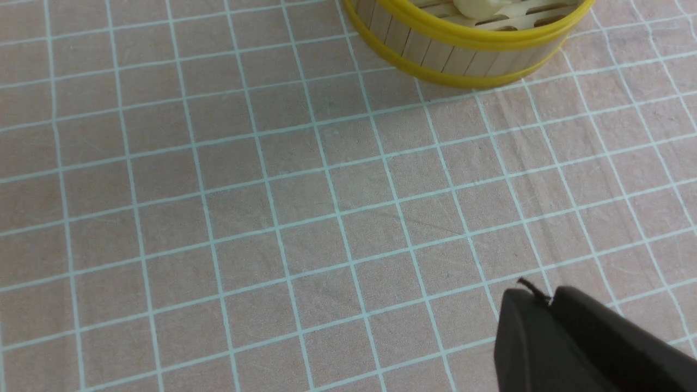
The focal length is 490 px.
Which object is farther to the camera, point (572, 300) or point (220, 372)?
point (220, 372)

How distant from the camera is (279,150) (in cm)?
39.9

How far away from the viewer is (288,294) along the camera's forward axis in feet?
1.184

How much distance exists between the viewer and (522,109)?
0.450m

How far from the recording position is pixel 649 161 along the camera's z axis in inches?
17.67

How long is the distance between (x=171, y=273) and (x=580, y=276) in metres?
0.318

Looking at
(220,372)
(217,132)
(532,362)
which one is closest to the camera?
(532,362)

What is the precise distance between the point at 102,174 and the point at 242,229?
113 millimetres

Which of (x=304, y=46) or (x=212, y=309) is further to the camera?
(x=304, y=46)

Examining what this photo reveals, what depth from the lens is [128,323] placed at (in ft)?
1.118

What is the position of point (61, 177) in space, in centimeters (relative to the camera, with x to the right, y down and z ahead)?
(-21.7, -1.8, 36.8)

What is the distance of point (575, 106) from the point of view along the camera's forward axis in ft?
1.508

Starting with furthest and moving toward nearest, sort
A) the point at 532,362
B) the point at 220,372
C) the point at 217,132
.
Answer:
the point at 217,132, the point at 220,372, the point at 532,362

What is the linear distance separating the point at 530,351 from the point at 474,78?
1.194 feet

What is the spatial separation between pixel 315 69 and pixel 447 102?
0.395 ft

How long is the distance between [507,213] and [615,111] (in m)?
0.161

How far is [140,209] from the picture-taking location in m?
0.368

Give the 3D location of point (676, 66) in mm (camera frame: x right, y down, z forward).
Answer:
(325, -136, 495)

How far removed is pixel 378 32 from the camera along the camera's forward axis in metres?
0.414

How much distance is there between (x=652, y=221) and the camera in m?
0.427

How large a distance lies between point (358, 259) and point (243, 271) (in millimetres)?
86

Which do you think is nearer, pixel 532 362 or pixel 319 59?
pixel 532 362

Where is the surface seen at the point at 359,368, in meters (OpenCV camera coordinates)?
(0.005, 0.118, 0.350)
